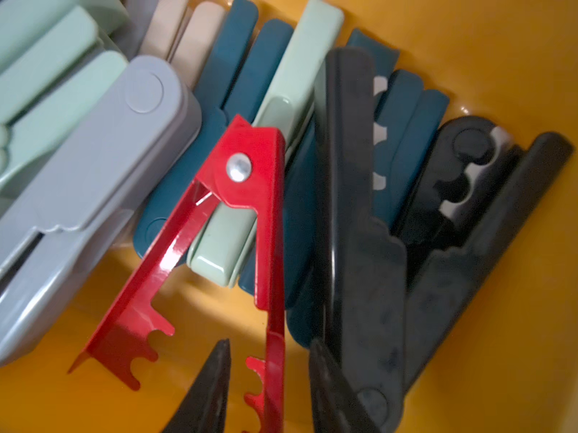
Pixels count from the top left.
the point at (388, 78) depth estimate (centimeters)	12
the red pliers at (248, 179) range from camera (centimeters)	9
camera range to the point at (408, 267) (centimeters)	10
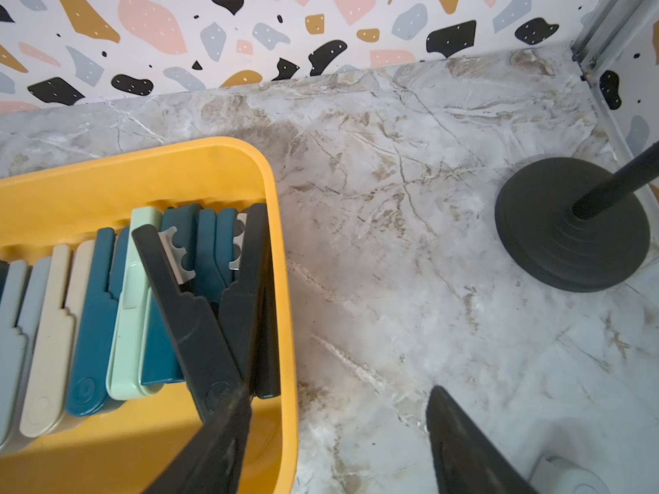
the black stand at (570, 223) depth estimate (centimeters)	22
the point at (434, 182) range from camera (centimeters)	27
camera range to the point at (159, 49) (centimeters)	32
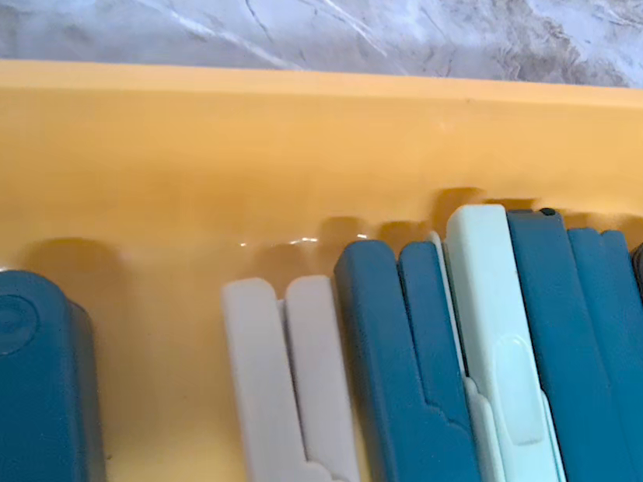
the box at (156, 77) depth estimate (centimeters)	14
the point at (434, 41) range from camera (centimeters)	26
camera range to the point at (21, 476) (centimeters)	14
